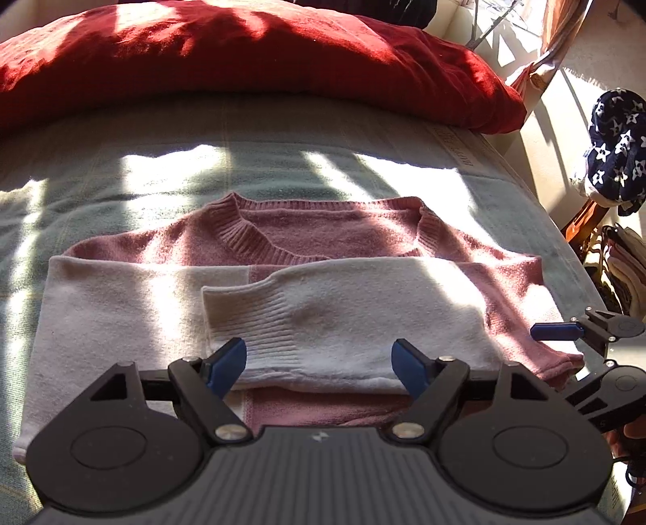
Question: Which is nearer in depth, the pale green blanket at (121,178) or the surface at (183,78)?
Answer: pale green blanket at (121,178)

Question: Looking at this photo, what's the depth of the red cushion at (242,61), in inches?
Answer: 13.3

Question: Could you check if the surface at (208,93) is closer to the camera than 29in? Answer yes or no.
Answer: Yes.

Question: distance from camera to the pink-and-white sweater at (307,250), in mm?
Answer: 237

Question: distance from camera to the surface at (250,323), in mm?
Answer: 177

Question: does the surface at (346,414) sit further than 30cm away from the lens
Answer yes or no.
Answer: No.

